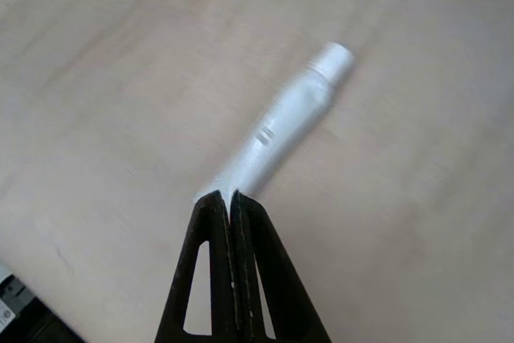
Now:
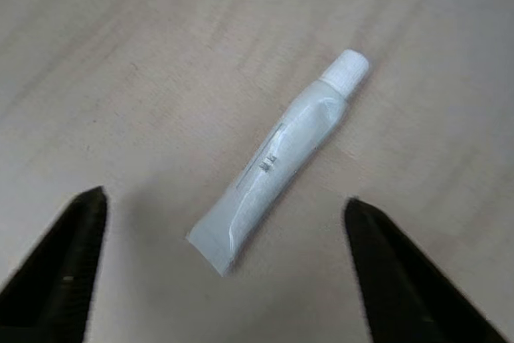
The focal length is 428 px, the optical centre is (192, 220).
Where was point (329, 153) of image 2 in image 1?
[318, 131]
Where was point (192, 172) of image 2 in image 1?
[200, 146]
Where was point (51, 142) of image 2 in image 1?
[78, 118]
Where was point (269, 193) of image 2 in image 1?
[266, 162]
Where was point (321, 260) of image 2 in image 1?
[309, 224]
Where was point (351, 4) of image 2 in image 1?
[340, 7]
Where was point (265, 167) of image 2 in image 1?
[264, 140]
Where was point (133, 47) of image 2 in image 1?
[152, 39]
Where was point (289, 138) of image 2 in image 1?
[284, 117]
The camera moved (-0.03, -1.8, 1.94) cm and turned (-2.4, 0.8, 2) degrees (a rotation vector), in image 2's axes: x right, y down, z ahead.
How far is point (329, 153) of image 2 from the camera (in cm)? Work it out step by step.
In image 1: (318, 131)
Lens distortion: small
Corrected for the turn = (318, 131) rotated by (2.4, -0.8, -2) degrees = (309, 108)
Parallax in y = 108 − 153 = -45 px
Pixels from centre = 108 − 220 = -112 px
Depth = (focal length × move down − pixels from centre × move ahead) ÷ parallax = (428 × (-1.8) − (-112) × 1.94) ÷ (-45) = (-770.4 − (-217.28)) ÷ (-45) = -553.12 ÷ (-45) = 12.3 cm
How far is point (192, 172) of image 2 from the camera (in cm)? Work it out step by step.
In image 1: (200, 146)
Lens distortion: small
Corrected for the turn = (200, 146) rotated by (2.4, -0.8, -2) degrees = (191, 127)
Parallax in y = 127 − 172 = -45 px
Pixels from centre = 127 − 220 = -93 px
Depth = (focal length × move down − pixels from centre × move ahead) ÷ parallax = (428 × (-1.8) − (-93) × 1.94) ÷ (-45) = (-770.4 − (-180.42)) ÷ (-45) = -589.98 ÷ (-45) = 13.1 cm
